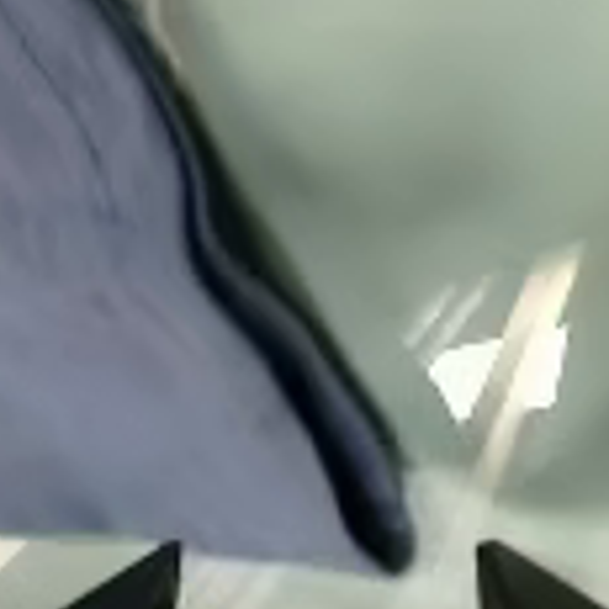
more remote of the surface at column 135, row 235 and the surface at column 553, row 219 - The surface at column 135, row 235
farther object (the surface at column 389, row 473 | the surface at column 579, row 13) - The surface at column 389, row 473
distance the surface at column 262, row 182 to the surface at column 108, row 23 - 1 in
the surface at column 225, row 71 distance to camera - 6 in
